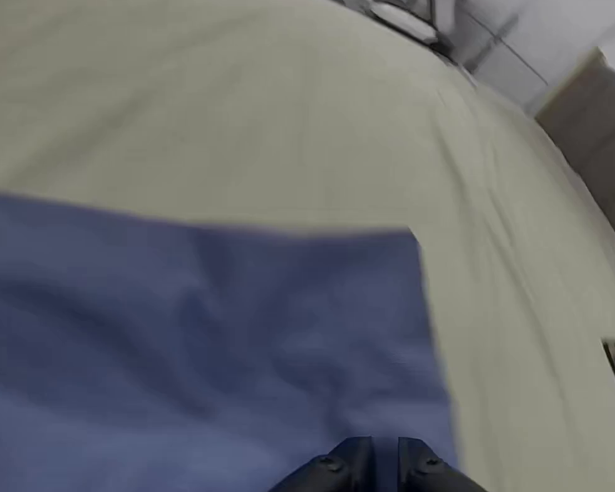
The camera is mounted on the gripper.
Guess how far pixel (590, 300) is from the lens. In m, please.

roughly 0.368 m

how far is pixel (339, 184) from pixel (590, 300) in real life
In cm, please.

roughly 38.3 cm

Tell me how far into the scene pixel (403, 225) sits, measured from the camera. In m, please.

roughly 0.274 m

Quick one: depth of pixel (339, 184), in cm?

roughly 27.0 cm

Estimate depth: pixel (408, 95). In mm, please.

roughly 496 mm

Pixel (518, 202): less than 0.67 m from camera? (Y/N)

Y

